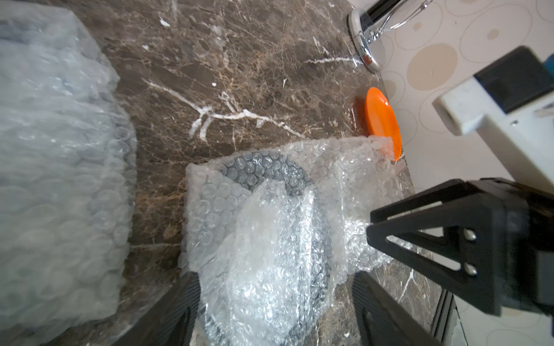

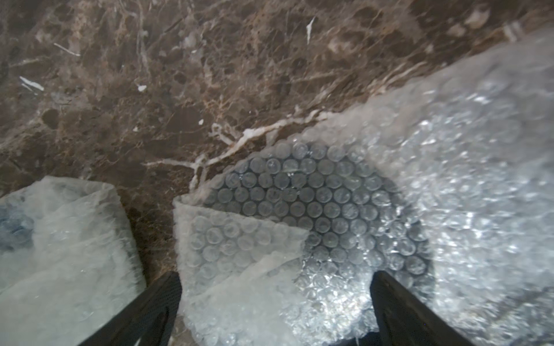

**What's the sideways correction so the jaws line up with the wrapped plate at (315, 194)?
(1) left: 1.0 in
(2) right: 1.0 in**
2

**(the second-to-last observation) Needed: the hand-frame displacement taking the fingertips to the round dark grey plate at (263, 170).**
Left: 0.4 in, then up: 0.7 in, then forward: 3.2 in

